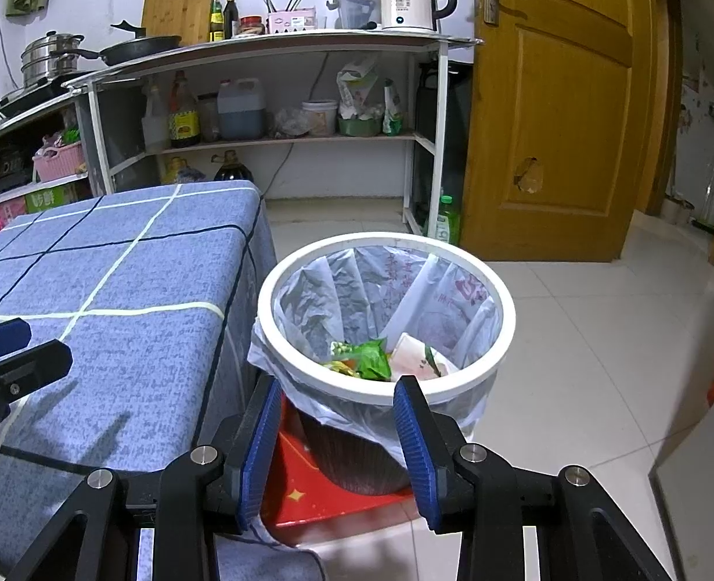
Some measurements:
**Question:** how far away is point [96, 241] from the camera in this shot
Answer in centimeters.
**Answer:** Approximately 38.8 centimeters.

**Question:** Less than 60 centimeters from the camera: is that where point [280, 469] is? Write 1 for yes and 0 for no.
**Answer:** 1

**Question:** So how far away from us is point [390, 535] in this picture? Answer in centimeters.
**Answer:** It's roughly 47.6 centimeters from the lens.

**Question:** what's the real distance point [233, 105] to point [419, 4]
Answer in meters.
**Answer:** ~0.689 meters

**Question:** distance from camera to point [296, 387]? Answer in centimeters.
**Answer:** Depth: 27.9 centimeters.

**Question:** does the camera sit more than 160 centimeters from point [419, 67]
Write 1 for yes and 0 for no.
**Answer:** 0

